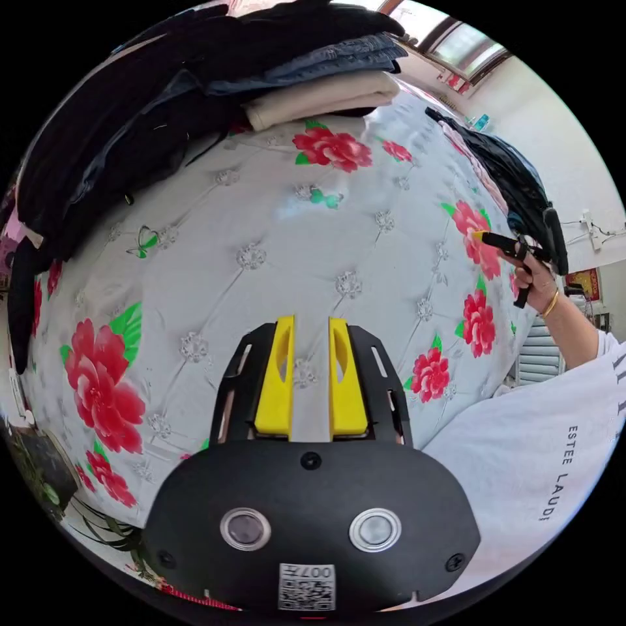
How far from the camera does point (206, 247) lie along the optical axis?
0.17 meters

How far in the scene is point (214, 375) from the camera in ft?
0.52

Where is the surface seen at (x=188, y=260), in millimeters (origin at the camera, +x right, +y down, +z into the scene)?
(-135, -61, 162)

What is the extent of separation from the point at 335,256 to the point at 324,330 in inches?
3.23

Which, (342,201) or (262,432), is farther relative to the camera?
(342,201)

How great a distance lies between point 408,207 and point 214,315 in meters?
0.30

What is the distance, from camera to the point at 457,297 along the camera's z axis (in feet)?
0.76

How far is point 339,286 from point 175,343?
0.596 ft

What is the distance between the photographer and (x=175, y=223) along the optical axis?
0.527 ft

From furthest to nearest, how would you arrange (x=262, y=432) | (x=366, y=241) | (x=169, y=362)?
1. (x=366, y=241)
2. (x=169, y=362)
3. (x=262, y=432)

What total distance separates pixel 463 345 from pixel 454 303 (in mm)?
68

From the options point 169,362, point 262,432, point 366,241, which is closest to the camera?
point 262,432

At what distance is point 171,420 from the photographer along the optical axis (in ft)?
0.46

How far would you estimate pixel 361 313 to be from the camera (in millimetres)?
196

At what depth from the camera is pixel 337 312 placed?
190mm

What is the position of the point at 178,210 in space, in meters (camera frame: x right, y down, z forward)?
(-0.165, -0.131, 0.162)

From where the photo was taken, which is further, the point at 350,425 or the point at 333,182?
the point at 333,182

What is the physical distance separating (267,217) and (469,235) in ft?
1.21

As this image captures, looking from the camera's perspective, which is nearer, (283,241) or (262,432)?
(262,432)

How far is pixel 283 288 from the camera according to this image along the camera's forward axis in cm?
18.1

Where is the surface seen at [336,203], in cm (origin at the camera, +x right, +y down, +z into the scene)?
(2.6, -14.4, 20.5)

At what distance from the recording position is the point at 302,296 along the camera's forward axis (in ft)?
0.60

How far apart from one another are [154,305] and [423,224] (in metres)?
0.37
